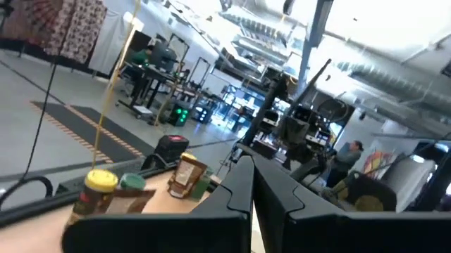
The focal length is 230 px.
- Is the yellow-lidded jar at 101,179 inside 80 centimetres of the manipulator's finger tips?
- Yes
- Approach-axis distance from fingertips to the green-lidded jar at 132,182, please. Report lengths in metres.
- 0.257 metres
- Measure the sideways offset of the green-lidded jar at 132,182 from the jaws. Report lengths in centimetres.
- Left: 18.4 centimetres
